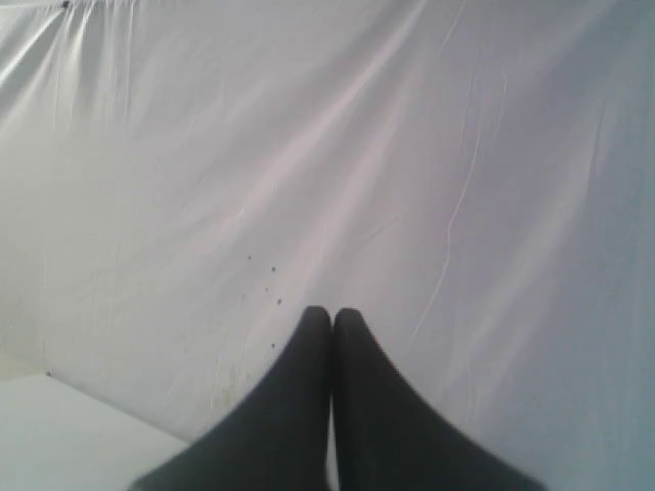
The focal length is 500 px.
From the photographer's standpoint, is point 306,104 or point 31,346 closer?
point 306,104

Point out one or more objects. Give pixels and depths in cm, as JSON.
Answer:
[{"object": "table", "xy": [61, 441], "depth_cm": 96.9}]

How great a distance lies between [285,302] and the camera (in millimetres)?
941

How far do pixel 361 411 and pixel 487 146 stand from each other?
2.451ft

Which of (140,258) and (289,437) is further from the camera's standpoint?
(140,258)

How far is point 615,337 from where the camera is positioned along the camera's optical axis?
2.256 ft

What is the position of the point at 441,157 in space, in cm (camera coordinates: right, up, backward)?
(18.2, 10.5, -79.9)

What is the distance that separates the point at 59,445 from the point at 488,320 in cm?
81.5

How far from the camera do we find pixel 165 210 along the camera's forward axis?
1.075 meters

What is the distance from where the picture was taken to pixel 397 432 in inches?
2.74

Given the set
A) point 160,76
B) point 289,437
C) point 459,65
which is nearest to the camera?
point 289,437

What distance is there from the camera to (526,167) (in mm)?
742

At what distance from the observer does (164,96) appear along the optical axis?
3.548ft

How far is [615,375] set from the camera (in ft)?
2.250

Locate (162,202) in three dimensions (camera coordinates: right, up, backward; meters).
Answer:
(-0.351, 0.046, -1.081)

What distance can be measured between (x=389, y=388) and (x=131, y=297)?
1129mm

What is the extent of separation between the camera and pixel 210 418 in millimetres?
1010

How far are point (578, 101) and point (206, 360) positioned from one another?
0.805 metres
